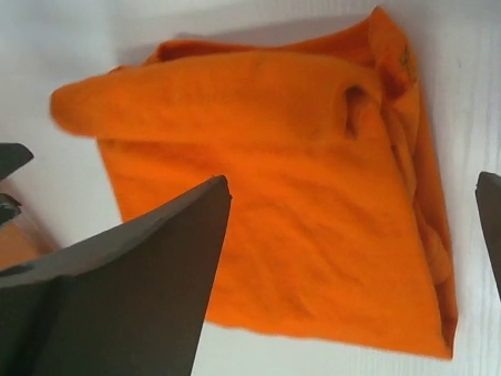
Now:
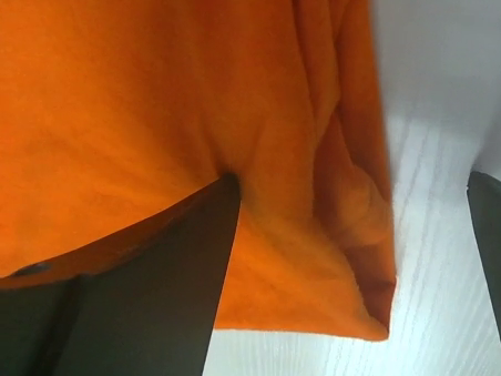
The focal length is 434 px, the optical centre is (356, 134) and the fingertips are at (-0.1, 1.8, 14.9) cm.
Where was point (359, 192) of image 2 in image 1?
[432, 239]
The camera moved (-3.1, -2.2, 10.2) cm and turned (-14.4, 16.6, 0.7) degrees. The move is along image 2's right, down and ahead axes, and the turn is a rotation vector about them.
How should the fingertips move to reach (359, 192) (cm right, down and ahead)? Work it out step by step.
In image 1: (432, 239)
Lens distortion: small
With the camera's turn undone = (432, 239) rotated by (14.4, -16.6, -0.7) degrees = (305, 127)
Parallax in y = 127 - 192 = -65 px
Pixels from centre = 127 - 134 = -7 px
Depth = (focal length * move down - pixels from centre * move ahead) / parallax = (434 * (-2.2) - (-7) * 10.2) / (-65) = (-954.8 - (-71.4)) / (-65) = -883.4 / (-65) = 13.6 cm
Right of the camera = (x - centre x) * depth / focal length = (359 - 356) * 13.6 / 434 = 0.1 cm
Down from the camera = (y - centre y) * depth / focal length = (192 - 134) * 13.6 / 434 = 1.8 cm
From the fingertips = (right, down, depth) - fingertips = (0.1, 1.8, 13.6) - (-0.1, 1.8, 14.9) = (0.2, 0.0, -1.3) cm
If I closed now, would that point be between the fingertips? yes
